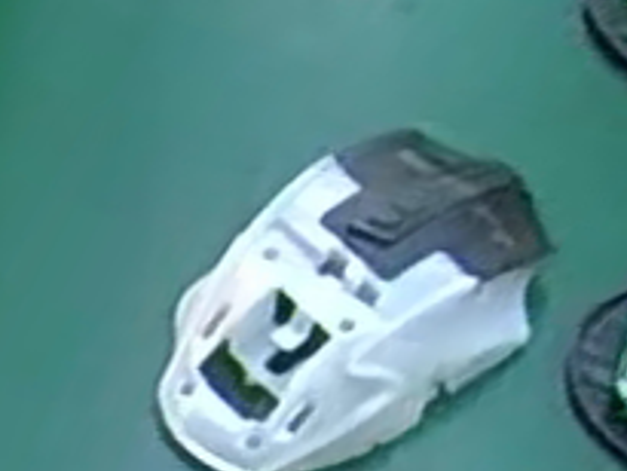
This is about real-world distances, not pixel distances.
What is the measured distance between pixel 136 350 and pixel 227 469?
0.044 meters

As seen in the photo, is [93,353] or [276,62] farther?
[276,62]

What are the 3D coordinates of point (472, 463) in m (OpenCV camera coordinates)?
(0.041, 0.059, 0.519)

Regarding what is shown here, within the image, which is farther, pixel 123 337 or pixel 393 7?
pixel 393 7

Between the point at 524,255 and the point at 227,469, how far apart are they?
0.095 metres

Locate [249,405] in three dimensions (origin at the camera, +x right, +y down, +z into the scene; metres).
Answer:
(-0.016, 0.044, 0.513)

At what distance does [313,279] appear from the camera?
0.507 m

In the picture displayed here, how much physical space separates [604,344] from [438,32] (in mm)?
115

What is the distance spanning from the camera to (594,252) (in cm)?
55.9

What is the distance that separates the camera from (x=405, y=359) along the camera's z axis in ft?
1.654

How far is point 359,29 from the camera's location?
23.67 inches

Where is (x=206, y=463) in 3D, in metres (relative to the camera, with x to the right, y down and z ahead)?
(-0.027, 0.058, 0.508)

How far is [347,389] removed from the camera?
0.499m

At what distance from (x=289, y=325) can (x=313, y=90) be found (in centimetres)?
10.0

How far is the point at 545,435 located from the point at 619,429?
0.061ft

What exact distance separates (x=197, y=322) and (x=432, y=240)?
0.064m

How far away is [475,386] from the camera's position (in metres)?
0.529

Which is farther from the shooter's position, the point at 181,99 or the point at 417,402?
the point at 181,99

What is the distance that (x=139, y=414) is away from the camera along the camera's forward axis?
515 millimetres

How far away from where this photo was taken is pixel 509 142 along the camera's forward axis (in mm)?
569

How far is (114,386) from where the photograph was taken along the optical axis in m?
0.522
